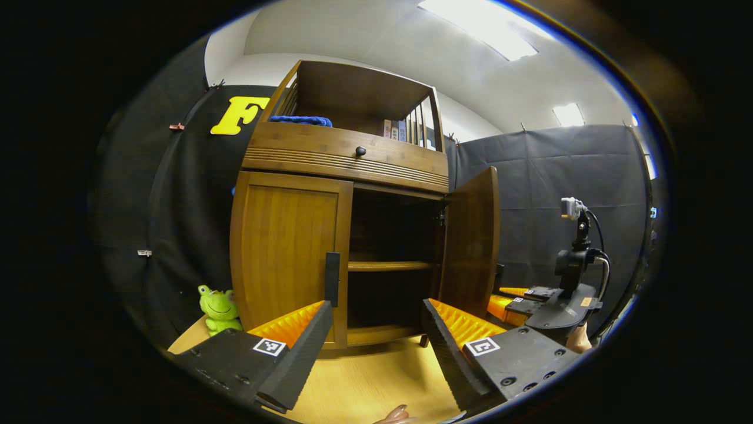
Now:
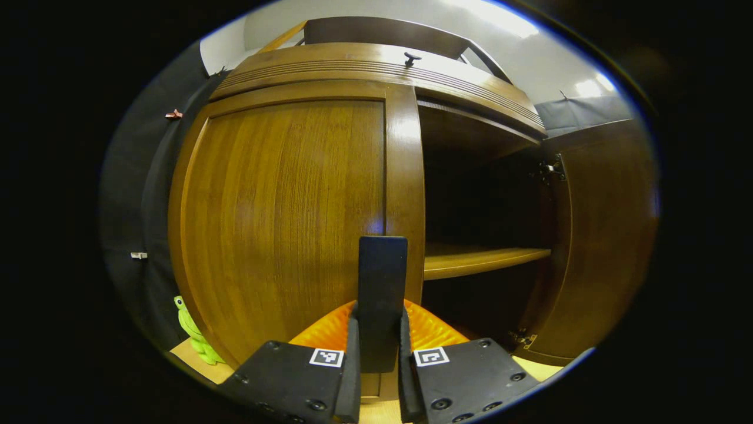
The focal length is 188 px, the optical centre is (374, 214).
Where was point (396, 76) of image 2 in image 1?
[348, 169]
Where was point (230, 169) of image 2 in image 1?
[269, 219]
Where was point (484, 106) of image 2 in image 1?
[397, 184]
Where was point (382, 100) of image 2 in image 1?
[337, 193]
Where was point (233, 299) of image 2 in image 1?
[267, 276]
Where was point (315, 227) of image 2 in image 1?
[308, 246]
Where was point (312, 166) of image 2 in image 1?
[307, 223]
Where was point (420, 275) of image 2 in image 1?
[346, 267]
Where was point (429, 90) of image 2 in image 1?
[364, 179]
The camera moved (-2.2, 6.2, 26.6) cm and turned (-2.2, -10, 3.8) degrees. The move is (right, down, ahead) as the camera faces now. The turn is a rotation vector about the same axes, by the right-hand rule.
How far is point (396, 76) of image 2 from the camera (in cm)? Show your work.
In image 1: (348, 169)
Lens distortion: too large to triangulate
Depth by eye ~ 17.6 cm
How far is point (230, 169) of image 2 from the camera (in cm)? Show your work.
In image 1: (269, 219)
Lens distortion: too large to triangulate
Depth by eye ~ 14.1 cm
